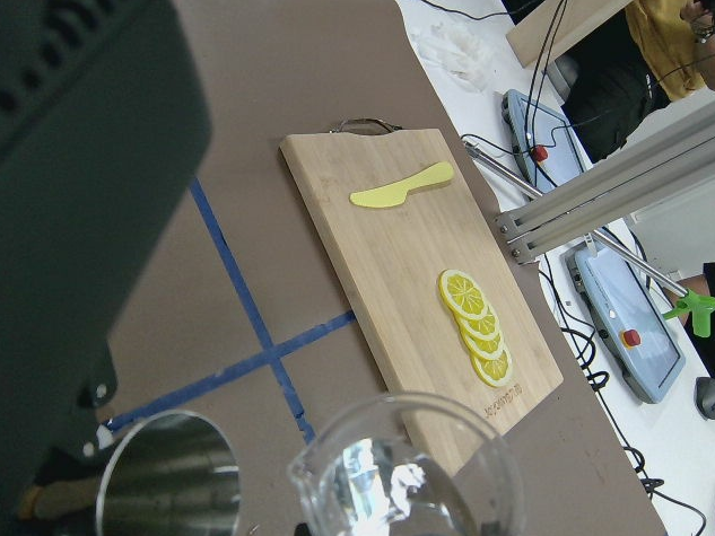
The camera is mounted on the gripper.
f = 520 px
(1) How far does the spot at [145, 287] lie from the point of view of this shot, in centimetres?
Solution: From the viewpoint of this photo, the spot at [145, 287] is 35.2cm away.
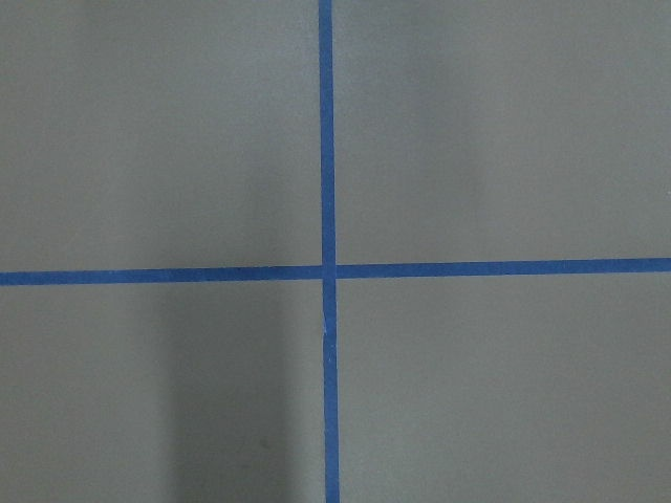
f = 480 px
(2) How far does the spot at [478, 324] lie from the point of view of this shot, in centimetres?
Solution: From the viewpoint of this photo, the spot at [478, 324] is 35.3cm away.
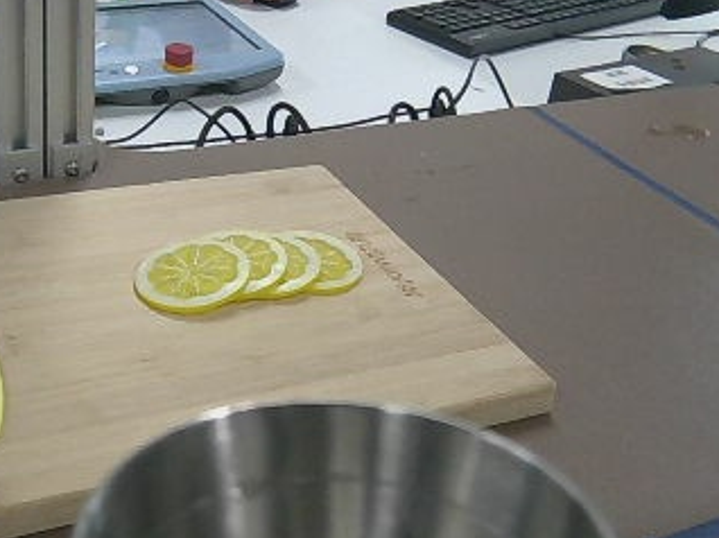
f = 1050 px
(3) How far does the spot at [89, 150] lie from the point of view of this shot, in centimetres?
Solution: From the viewpoint of this photo, the spot at [89, 150] is 63.1cm away.
